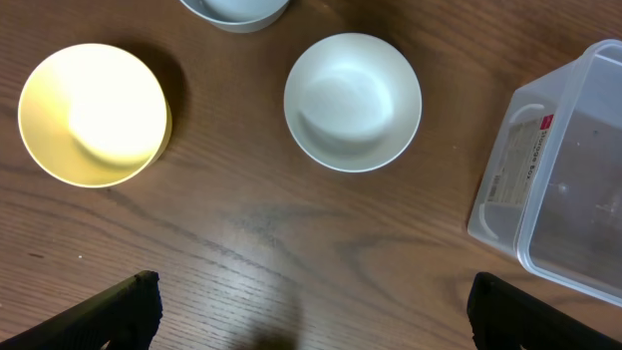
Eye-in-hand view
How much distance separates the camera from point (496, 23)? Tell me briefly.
About 33.4 cm from the camera.

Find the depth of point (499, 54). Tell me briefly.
Roughly 33.4 cm from the viewpoint.

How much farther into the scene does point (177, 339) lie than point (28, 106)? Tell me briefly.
Close to 4.8 cm.

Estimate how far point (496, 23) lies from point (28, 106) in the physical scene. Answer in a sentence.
My estimate is 44.4 cm.

